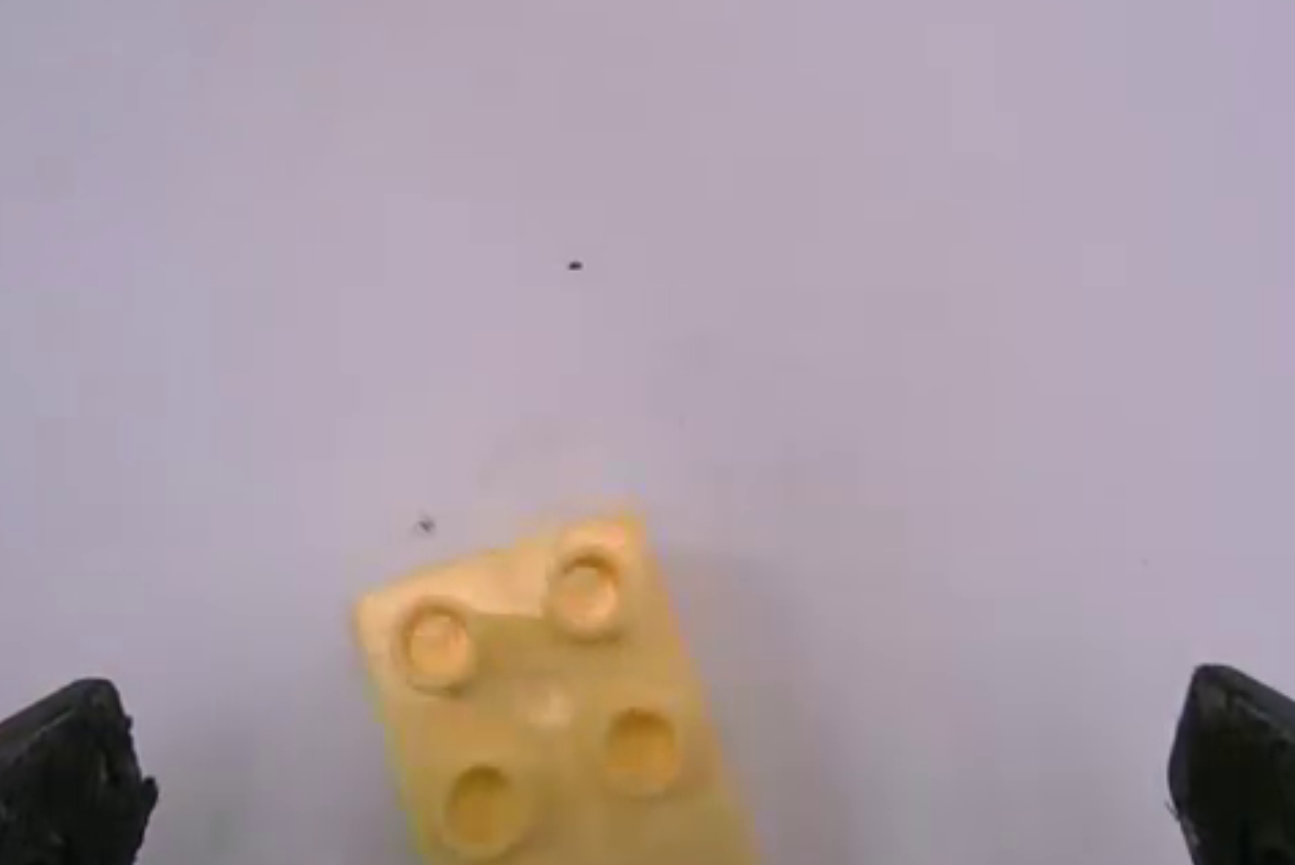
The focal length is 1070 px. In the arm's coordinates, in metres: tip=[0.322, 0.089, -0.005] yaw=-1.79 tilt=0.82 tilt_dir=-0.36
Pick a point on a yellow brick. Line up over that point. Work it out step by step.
Yellow brick: at (562, 792)
Going straight down, the gripper lands at: (637, 736)
Offset right in the picture ≈ -0.008 m
Offset up in the picture ≈ -0.005 m
Picture right, in the arm's axes = (cos(yaw), sin(yaw)) = (cos(-1.79), sin(-1.79)) = (-0.217, -0.976)
Picture up, in the arm's axes = (-sin(yaw), cos(yaw)) = (0.976, -0.217)
Move = offset right · picture right + offset up · picture up = -0.008 · (-0.217, -0.976) + (-0.005) · (0.976, -0.217) = (-0.003, 0.009) m
Goal = tip + move = (0.322, 0.089) + (-0.003, 0.009) = (0.319, 0.098) m
Length of the move = √((-0.003)² + 0.009²) = 0.009 m
Lined up to begin with (within 0.02 m)? 0.009 < 0.02, so yes
